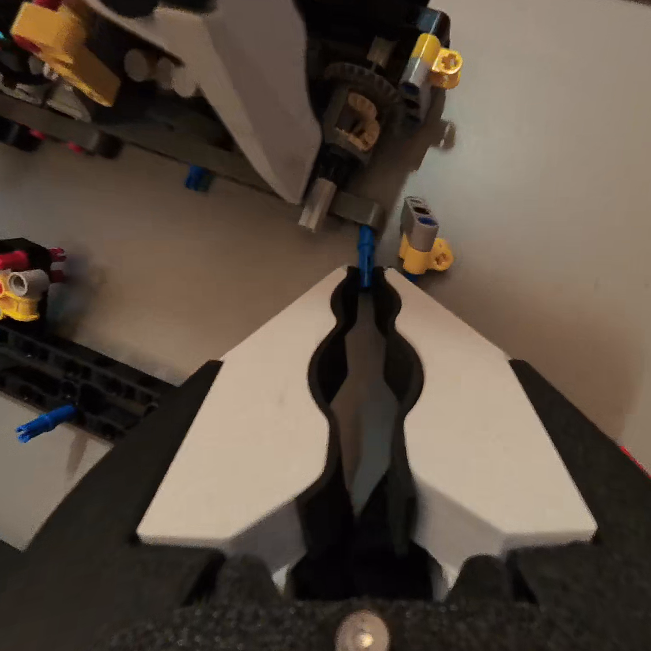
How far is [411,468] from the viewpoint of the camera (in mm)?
72

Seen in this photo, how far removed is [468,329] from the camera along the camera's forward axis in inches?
4.01

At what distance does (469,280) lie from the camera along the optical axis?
14.6 cm

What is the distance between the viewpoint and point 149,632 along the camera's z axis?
0.053m

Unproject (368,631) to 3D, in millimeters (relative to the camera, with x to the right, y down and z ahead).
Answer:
(5, 34, 52)

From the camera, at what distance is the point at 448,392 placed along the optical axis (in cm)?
8.6

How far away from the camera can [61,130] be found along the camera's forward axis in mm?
175

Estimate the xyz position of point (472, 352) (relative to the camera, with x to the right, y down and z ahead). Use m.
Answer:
(0.032, 0.006, 0.096)

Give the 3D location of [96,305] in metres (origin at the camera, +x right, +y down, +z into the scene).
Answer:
(-0.079, -0.007, 0.174)

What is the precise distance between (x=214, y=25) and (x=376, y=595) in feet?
0.485

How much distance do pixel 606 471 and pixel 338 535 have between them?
95 millimetres

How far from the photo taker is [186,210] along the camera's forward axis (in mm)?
172

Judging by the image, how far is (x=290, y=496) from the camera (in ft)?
0.229

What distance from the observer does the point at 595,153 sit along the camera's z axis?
14.2cm
